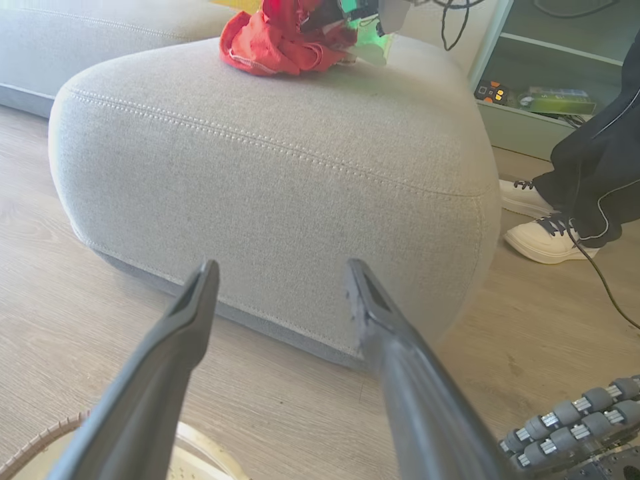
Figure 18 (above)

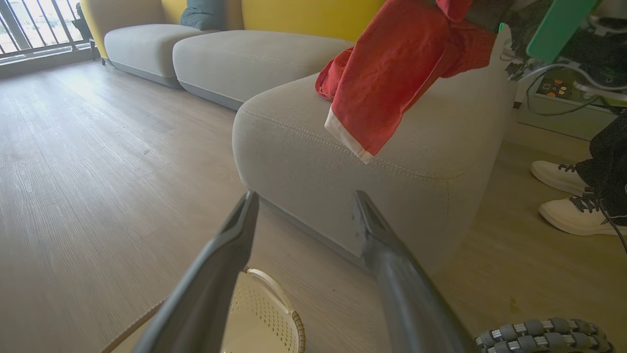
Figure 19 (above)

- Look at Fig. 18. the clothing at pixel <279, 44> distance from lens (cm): 36.9
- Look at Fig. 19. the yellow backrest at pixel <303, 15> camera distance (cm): 131.5
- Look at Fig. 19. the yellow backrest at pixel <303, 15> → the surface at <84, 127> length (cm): 131.6
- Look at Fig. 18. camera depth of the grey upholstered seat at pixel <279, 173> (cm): 32.0
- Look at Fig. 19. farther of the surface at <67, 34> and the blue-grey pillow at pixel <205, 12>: surface at <67, 34>
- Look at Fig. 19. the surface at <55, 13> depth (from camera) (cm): 220.3
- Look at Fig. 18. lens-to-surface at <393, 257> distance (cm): 32.4
